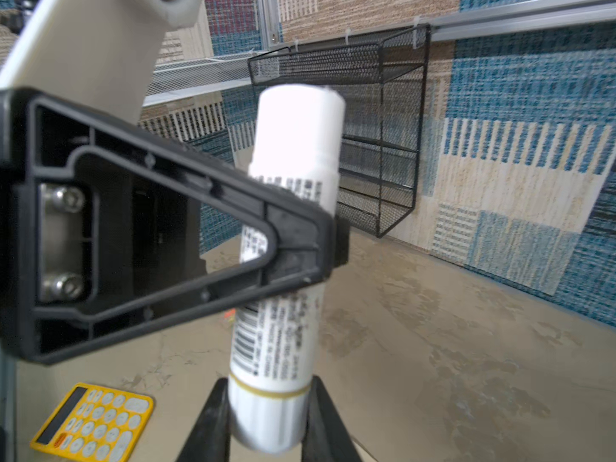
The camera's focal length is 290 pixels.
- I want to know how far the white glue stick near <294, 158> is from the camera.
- 71 millimeters
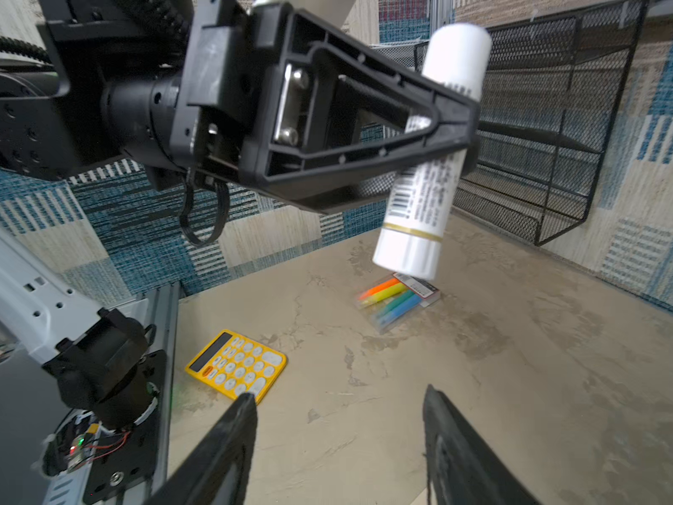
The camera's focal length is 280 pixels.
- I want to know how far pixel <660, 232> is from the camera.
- 432 millimeters
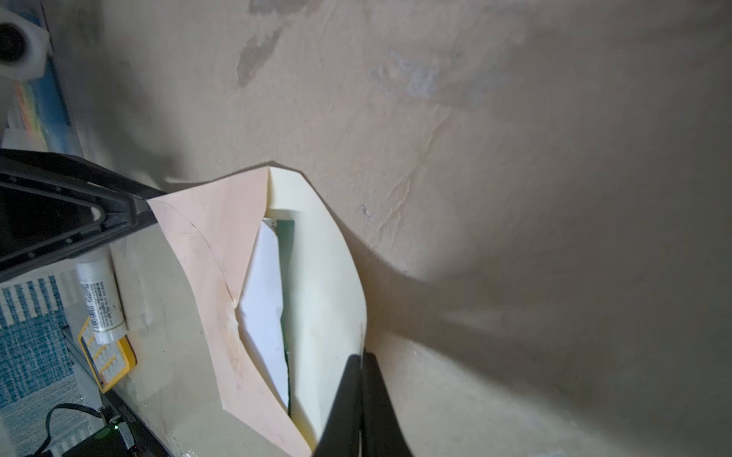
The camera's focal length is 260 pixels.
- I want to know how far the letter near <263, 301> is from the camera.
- 147 millimeters
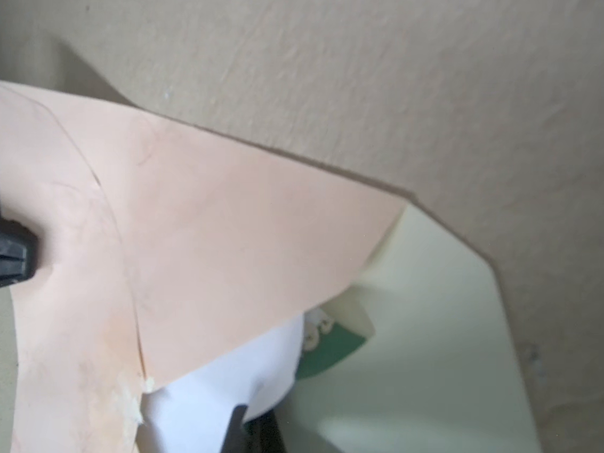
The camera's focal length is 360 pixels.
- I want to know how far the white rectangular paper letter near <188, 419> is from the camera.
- 102 millimeters
